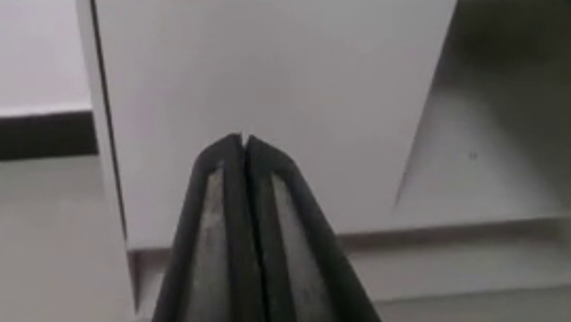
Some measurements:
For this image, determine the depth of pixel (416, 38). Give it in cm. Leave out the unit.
41.8
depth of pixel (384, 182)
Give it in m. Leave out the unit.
0.507
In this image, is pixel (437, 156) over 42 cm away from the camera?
Yes
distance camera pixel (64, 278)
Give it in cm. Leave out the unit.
60.9
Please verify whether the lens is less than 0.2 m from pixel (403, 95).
No
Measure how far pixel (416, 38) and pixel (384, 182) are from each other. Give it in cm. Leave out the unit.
12.4
